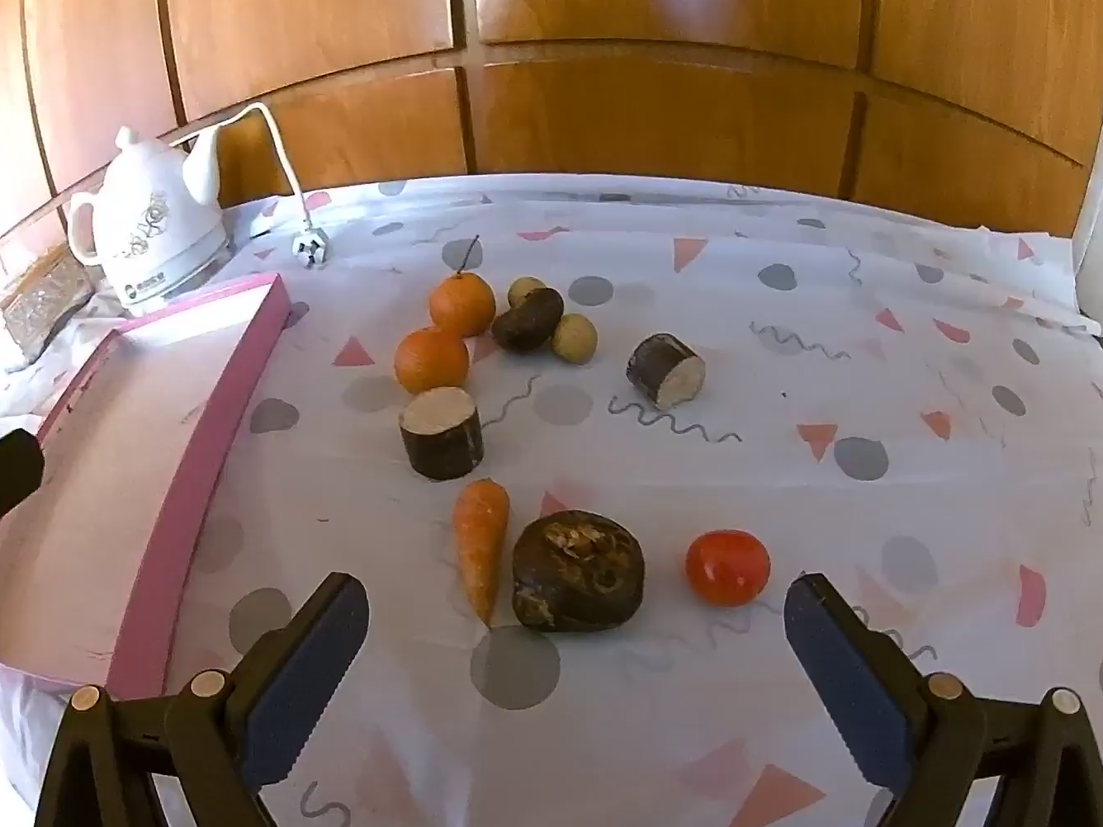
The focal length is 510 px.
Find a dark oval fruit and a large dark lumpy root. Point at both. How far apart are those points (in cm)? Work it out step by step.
Dark oval fruit: at (527, 320), depth ~ 27.1 cm
Large dark lumpy root: at (576, 569), depth ~ 16.1 cm
Offset across the image ~ 10.7 cm
Depth offset = 27.1 - 16.1 = 11.0 cm
Straight-line distance = sqrt(offset across the image**2 + depth offset**2) = sqrt(10.7**2 + 11.0**2) = 15.3 cm
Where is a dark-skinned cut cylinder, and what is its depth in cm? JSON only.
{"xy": [442, 432], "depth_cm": 20.5}
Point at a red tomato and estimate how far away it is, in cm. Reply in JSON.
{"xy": [727, 565], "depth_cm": 16.8}
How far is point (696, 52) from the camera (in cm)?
36.7
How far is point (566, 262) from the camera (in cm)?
35.0
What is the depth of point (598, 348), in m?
0.294
